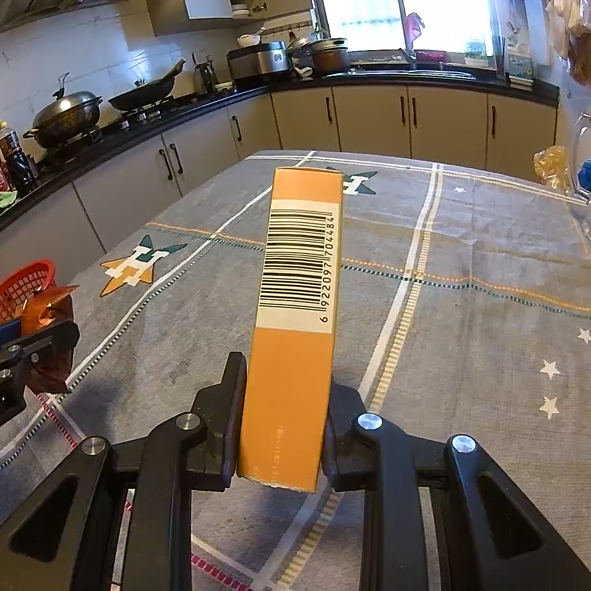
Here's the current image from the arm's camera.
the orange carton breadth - 0.023 meters
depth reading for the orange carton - 0.088 meters
